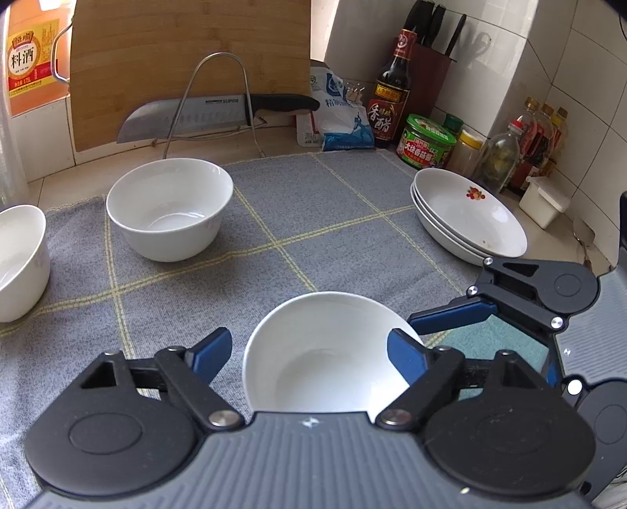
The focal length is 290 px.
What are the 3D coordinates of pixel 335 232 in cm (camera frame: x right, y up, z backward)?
(2.7, 3.2, -31.1)

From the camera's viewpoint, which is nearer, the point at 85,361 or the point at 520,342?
the point at 85,361

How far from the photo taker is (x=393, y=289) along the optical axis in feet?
0.879

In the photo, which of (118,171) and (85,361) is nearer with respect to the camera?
(85,361)

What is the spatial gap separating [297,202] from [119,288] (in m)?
0.213

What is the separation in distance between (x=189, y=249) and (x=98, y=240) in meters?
0.111

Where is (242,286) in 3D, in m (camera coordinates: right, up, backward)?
(-0.054, -0.020, -0.233)

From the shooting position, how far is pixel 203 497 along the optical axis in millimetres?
33

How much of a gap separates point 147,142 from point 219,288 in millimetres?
304

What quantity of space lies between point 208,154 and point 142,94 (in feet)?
0.448

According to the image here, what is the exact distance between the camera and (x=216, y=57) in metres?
0.296

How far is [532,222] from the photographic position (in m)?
0.504

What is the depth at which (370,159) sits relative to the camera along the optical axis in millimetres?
471

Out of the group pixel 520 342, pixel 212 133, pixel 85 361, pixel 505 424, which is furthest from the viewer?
pixel 212 133

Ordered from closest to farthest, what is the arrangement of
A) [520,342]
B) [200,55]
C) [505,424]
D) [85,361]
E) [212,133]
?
[505,424], [85,361], [520,342], [200,55], [212,133]

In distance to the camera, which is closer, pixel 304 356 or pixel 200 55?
pixel 304 356

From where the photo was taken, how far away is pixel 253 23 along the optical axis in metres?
0.302

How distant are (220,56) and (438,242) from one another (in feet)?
1.205

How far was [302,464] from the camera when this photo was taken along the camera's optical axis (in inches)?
1.70

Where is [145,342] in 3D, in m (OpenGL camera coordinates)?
(-0.117, -0.058, -0.179)

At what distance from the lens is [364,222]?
1.101 feet

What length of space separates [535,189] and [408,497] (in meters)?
0.686

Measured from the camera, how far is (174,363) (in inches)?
3.45
